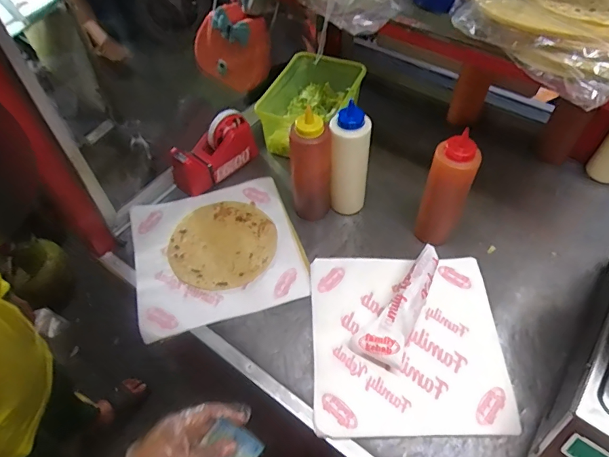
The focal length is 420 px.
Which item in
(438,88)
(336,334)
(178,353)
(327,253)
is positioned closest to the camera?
(336,334)

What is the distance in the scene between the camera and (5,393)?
695 millimetres

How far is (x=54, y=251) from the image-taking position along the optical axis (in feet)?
5.581

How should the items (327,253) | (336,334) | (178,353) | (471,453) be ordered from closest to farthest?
(471,453) → (336,334) → (327,253) → (178,353)

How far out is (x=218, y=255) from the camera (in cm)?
69.0

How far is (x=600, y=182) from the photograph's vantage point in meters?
0.769

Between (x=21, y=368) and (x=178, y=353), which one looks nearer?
(x=21, y=368)

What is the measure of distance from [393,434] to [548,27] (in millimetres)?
499

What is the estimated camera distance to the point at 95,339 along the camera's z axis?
68.22 inches

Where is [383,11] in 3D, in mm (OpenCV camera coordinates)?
(109, -300, 584)

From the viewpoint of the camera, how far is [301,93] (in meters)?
0.912

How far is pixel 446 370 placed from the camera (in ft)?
1.833

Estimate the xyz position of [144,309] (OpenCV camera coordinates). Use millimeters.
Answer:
(-237, 120, 623)

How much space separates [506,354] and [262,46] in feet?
3.078

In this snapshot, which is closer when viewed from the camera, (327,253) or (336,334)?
(336,334)

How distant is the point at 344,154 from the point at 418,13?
0.213m

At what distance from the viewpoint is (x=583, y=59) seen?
1.413 ft

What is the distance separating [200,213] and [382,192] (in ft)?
1.088

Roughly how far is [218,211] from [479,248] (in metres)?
0.441

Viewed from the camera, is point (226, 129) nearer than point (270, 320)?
No

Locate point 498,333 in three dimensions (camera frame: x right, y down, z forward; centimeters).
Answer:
(26.9, 14.7, 58.6)

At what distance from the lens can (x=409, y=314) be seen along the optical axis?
1.897 ft

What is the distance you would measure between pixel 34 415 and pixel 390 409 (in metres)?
0.722
